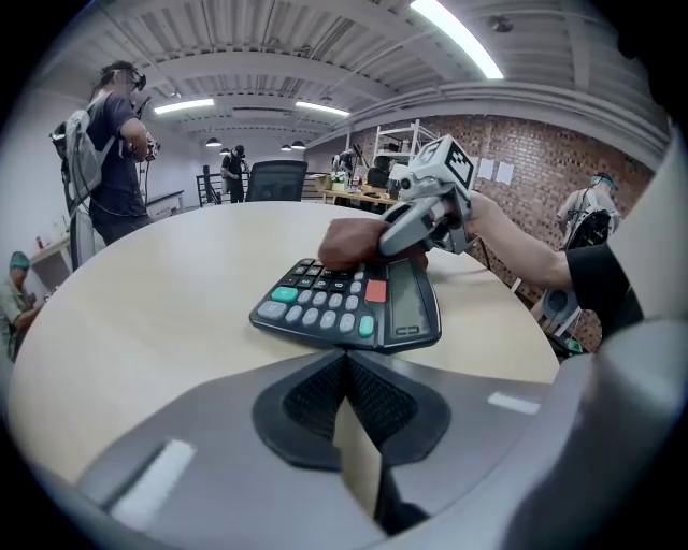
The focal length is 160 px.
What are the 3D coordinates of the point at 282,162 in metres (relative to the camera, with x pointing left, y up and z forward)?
(0.466, 0.842, 1.063)

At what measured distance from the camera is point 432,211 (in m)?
0.17

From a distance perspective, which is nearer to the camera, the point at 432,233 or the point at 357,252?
the point at 357,252

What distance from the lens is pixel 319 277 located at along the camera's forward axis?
0.553ft

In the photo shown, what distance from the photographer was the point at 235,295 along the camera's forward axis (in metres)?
0.16

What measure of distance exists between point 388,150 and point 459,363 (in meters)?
3.51

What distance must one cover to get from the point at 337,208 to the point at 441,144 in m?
0.54

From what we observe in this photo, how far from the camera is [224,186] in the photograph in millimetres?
2839

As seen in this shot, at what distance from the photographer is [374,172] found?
195.3cm

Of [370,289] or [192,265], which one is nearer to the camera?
[370,289]

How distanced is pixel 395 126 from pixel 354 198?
3.26 m

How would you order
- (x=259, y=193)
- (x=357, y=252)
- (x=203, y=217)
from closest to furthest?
(x=357, y=252) < (x=203, y=217) < (x=259, y=193)

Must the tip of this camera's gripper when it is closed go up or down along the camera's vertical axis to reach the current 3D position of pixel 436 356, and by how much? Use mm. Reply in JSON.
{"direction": "down", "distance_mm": 24}

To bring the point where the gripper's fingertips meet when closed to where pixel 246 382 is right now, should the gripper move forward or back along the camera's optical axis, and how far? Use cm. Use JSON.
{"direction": "back", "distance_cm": 4.5}

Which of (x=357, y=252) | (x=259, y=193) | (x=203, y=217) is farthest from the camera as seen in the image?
(x=259, y=193)

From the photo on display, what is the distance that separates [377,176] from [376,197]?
0.92 meters

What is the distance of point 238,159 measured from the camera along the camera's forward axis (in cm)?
249.4

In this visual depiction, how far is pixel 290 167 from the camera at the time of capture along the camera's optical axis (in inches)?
42.05

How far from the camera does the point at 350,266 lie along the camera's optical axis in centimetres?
17.4

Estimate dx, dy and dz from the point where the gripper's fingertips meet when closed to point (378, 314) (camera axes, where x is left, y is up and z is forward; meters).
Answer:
(-0.021, 0.020, 0.014)

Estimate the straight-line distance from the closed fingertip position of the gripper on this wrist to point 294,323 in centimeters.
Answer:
5.1

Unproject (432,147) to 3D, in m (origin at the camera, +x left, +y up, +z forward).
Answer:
(-0.122, 0.169, 0.170)

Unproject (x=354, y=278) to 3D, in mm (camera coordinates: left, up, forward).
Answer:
(-12, -7, 163)

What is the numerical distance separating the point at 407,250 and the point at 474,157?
3.07 m

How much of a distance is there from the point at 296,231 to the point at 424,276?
304mm

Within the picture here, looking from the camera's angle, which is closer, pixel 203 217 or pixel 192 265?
pixel 192 265

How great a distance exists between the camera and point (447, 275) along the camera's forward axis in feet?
0.84
